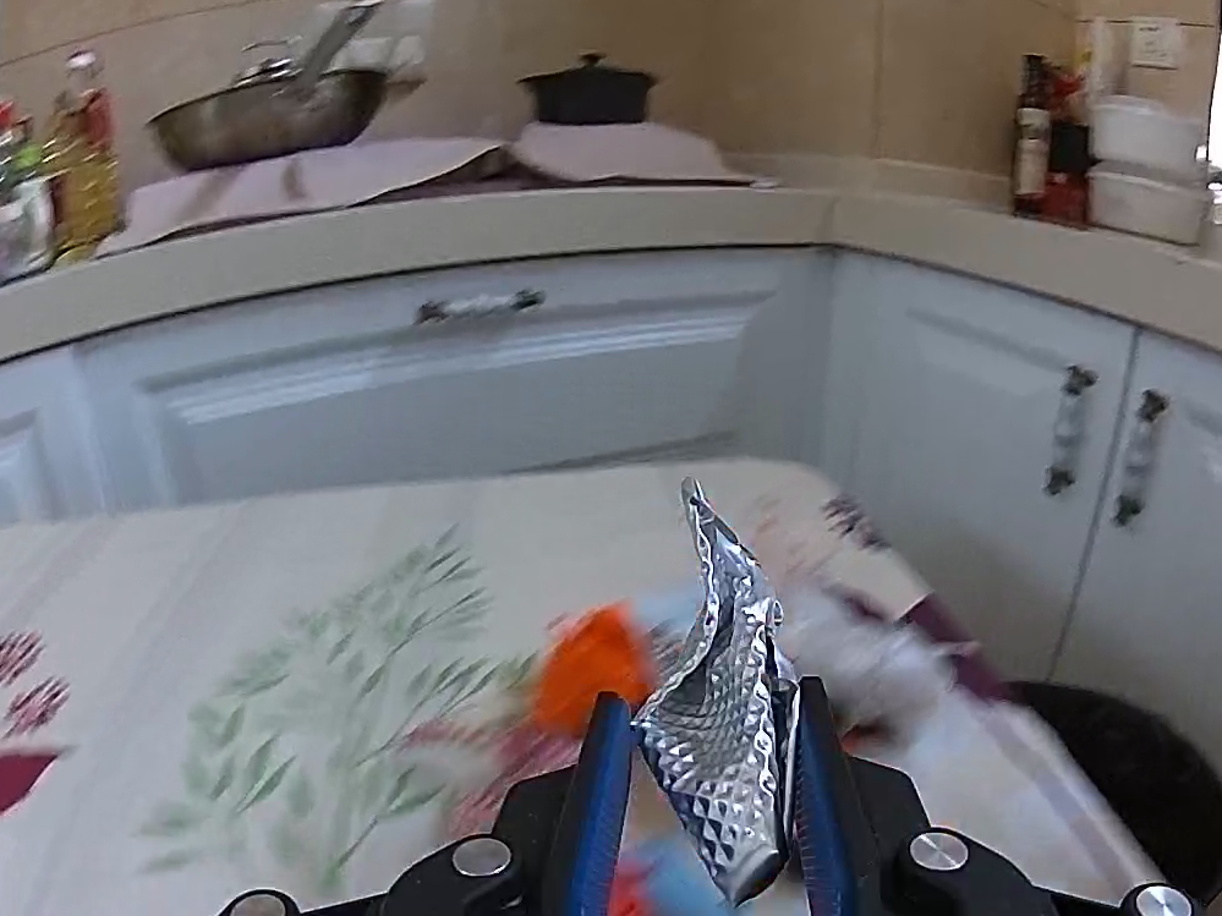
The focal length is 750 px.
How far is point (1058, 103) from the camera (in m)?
0.853
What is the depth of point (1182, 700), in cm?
54.2
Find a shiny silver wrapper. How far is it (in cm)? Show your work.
Pixel: (719, 723)
Opposite edges: (659, 687), (797, 696)
Span in the image = sqrt((797 - 659)^2 + (696 - 687)^2) = 138 px
True span ≈ 2.3 cm
Depth = focal length * true span / span in the image = 750 * 2.3 / 138 = 12.5 cm
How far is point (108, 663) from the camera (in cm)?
28.2
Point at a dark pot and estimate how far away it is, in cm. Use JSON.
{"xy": [590, 94], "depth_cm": 85.0}
